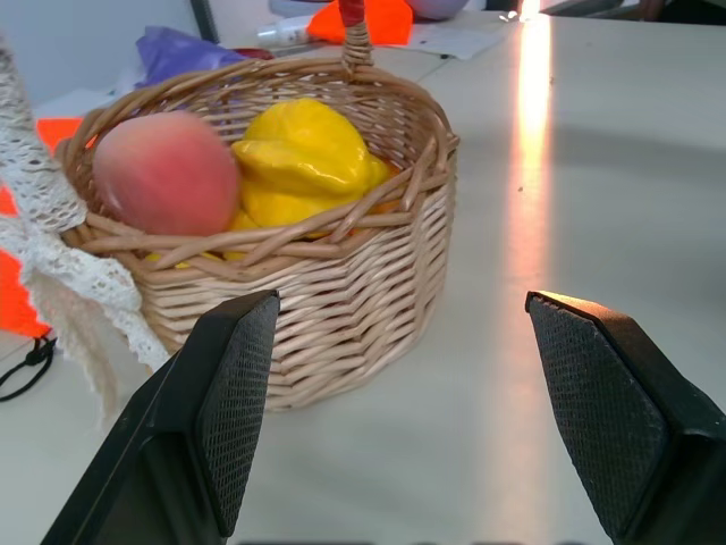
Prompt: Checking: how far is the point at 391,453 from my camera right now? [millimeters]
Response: 192 millimetres

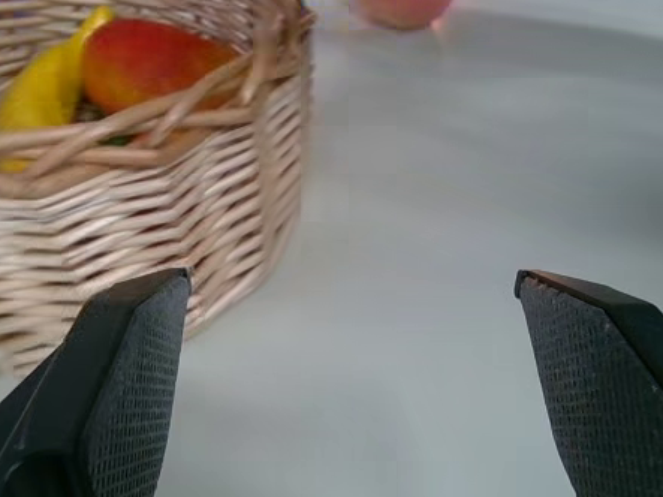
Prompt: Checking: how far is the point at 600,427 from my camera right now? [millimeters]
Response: 79 millimetres

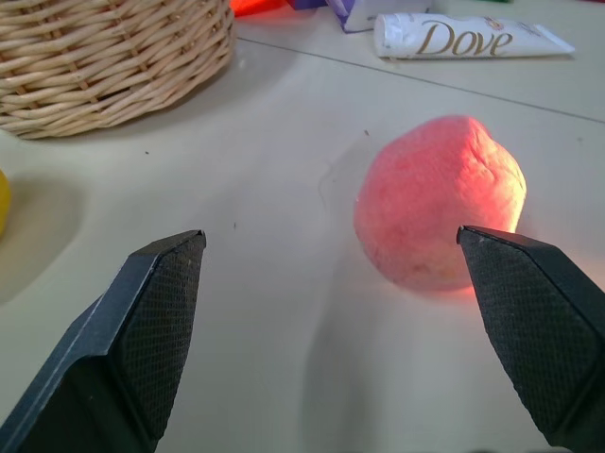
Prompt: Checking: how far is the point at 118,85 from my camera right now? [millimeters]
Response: 213 millimetres

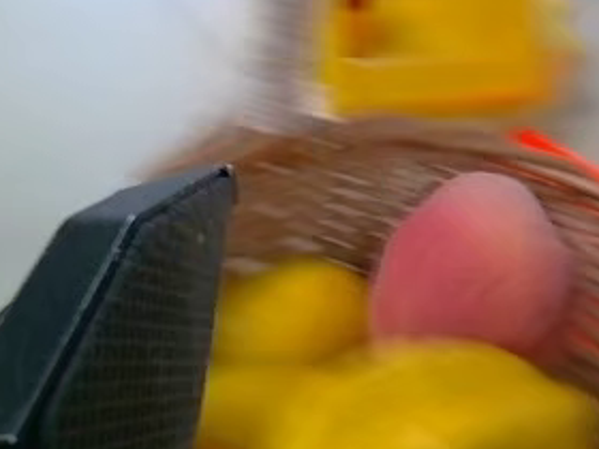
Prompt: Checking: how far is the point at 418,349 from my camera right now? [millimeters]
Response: 223 millimetres

